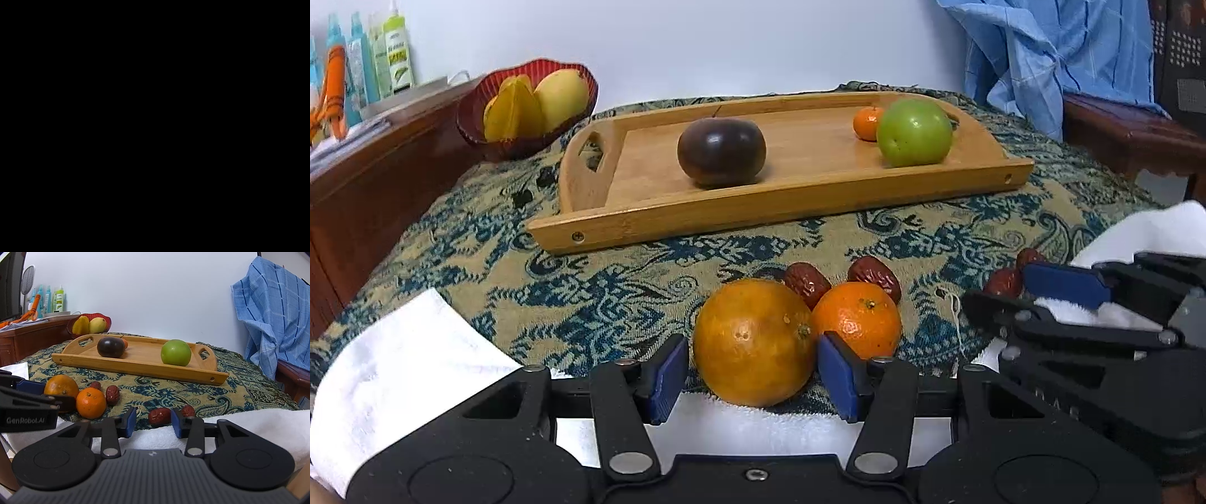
Let me know the depth of the red date at column 159, row 415.
Answer:
Roughly 6.4 inches from the viewpoint.
How far is it from the red date at column 159, row 415 over to pixel column 124, row 373?
Answer:
approx 5.5 inches
Camera-to-pixel column 103, row 266 range?
Answer:
Maybe 26.3 inches.
What's the as-the-crow-flies distance from pixel column 207, row 334 to pixel column 153, row 334?
Answer:
My estimate is 12.0 inches.
Please determine whether pixel column 110, row 364 is closer to the camera than pixel column 207, row 334. Write 1 for yes and 0 for no.
Answer:
1
closest to cam between pixel column 153, row 334 and pixel column 250, row 447?
Answer:
Closer: pixel column 250, row 447
How far off is pixel column 211, row 425 from whoever took this picture?
Answer:
I'd say 3.5 inches.
distance from camera to pixel column 124, row 373?
Answer:
Close to 11.0 inches.
